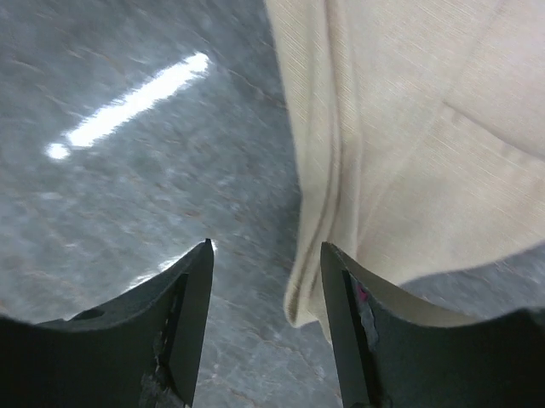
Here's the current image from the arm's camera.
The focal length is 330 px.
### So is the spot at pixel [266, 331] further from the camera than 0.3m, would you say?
no

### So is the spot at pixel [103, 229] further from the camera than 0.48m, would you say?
no

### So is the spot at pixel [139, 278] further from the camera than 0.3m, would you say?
no

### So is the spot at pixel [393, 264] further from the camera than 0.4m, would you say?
no

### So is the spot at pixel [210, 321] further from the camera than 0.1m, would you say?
yes

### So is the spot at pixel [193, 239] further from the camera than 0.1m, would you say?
yes

